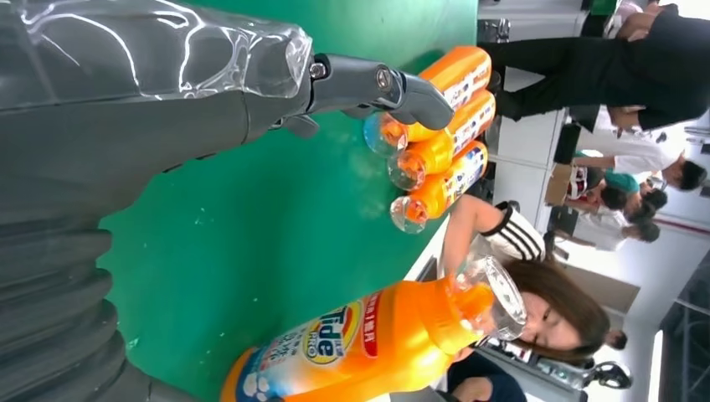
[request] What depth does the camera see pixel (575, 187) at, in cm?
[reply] Approx. 237.7 cm.
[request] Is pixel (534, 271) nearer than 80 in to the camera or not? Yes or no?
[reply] Yes.
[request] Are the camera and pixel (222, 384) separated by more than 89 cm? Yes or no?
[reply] No.
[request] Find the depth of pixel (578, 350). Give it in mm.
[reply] Approx. 921 mm.
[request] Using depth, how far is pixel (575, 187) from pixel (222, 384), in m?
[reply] Approx. 2.577 m.
